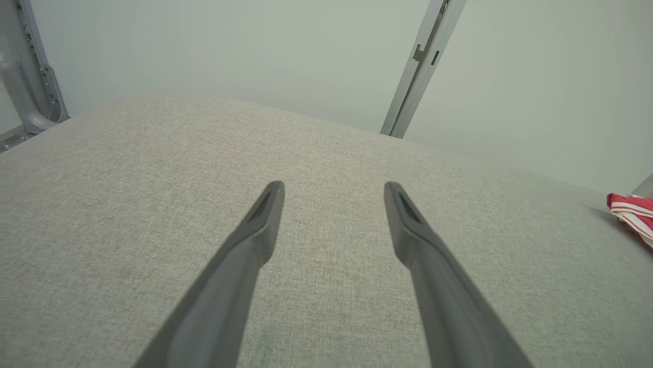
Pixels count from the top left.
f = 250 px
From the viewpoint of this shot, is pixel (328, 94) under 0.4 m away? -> no
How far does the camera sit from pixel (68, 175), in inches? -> That's 8.4 in.
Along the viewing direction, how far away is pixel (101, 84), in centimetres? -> 67.4 cm or so.
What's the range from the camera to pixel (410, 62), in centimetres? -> Looks like 64.7 cm.
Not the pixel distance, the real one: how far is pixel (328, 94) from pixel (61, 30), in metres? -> My estimate is 0.721 m.
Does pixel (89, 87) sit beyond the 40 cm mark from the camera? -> yes
